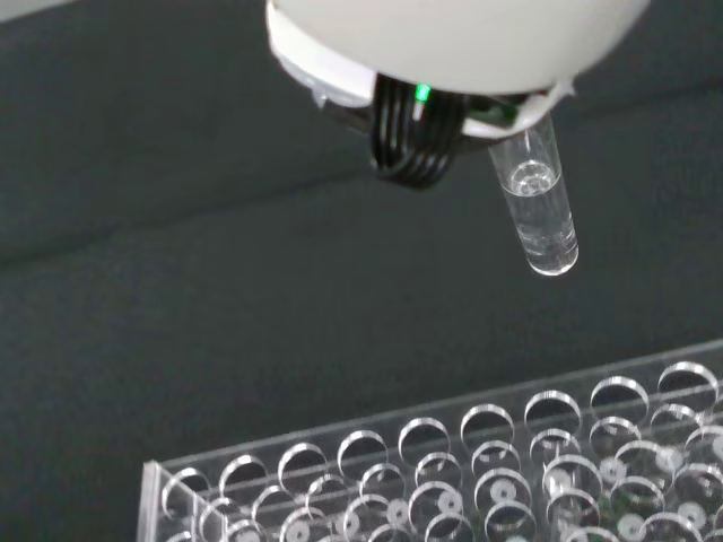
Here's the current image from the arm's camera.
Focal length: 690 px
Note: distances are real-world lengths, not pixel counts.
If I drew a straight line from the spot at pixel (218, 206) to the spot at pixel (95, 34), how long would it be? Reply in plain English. The segment joining the spot at pixel (218, 206) and the spot at pixel (95, 34) has a length of 0.284 m.
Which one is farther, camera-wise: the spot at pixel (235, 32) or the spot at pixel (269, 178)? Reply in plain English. Between the spot at pixel (235, 32) and the spot at pixel (269, 178), the greater distance from the camera belongs to the spot at pixel (235, 32).
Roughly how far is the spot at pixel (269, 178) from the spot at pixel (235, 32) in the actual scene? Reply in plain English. In the real scene, the spot at pixel (269, 178) and the spot at pixel (235, 32) are separated by 0.184 m, point to point.
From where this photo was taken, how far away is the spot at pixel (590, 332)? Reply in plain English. From the look of it, the spot at pixel (590, 332) is 0.348 m from the camera.
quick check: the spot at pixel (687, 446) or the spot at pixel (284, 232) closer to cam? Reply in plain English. Between the spot at pixel (687, 446) and the spot at pixel (284, 232), the one that comes first in depth is the spot at pixel (687, 446).
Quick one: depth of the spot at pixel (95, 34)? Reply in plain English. From the lens, the spot at pixel (95, 34) is about 0.637 m away.
